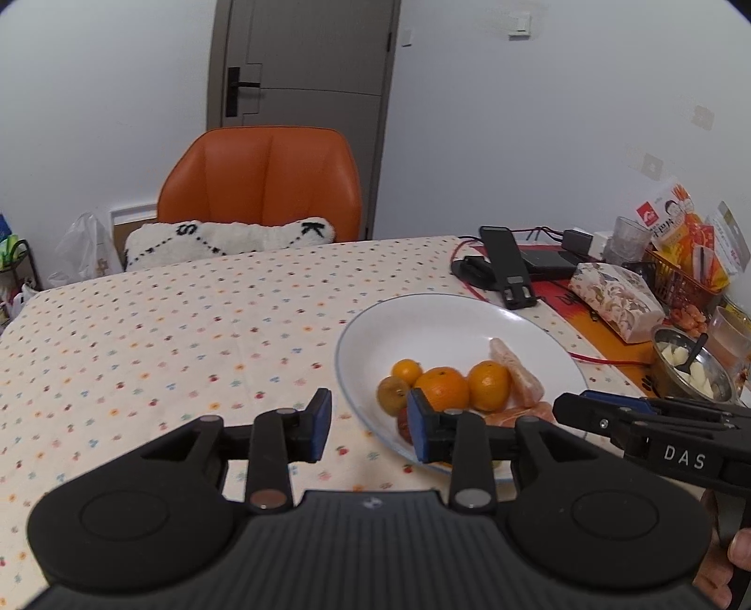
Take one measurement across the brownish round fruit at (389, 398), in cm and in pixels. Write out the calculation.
Physical size: about 2.6 cm
Edges: (382, 410), (403, 380)
Size in the image = sqrt((403 - 382)^2 + (410 - 380)^2) = 37 px
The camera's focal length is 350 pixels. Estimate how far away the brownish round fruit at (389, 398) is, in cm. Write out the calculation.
Depth = focal length * physical size / size in the image = 350 * 2.6 / 37 = 24.6 cm
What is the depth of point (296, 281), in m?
0.41
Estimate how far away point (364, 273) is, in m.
0.44
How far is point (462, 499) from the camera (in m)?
0.06
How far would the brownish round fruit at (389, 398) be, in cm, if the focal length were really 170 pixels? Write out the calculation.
Depth = focal length * physical size / size in the image = 170 * 2.6 / 37 = 11.9 cm
